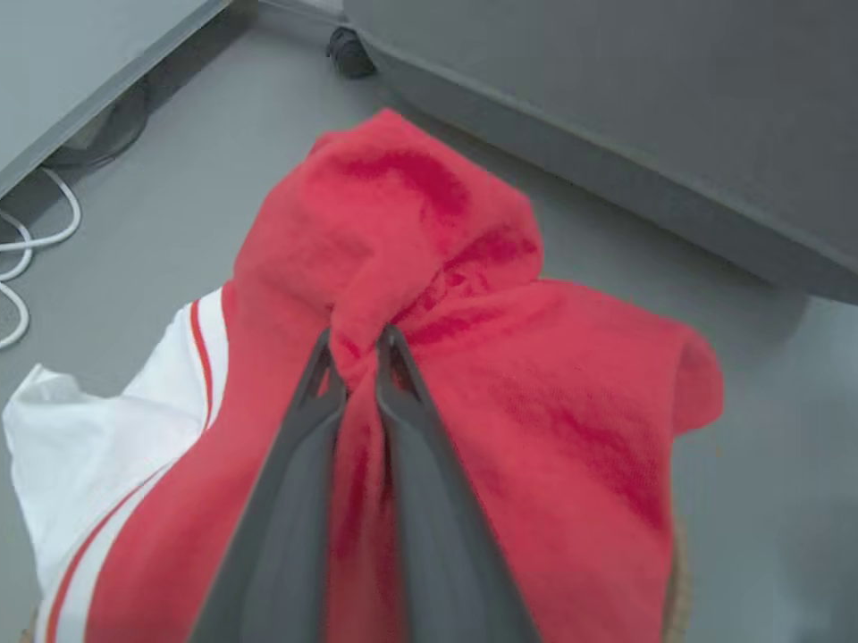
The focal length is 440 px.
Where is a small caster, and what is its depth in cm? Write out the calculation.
Location: (355, 65)
Edge pixels: (334, 30), (360, 77)
Span in the image = √((360 − 334)² + (77 − 30)²) = 54 px
Physical span ≈ 6.9 cm
Depth = focal length × physical span / span in the image = 440 × 6.9 / 54 = 56.2 cm
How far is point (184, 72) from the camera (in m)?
0.564
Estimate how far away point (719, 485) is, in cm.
33.3
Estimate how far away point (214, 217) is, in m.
0.467
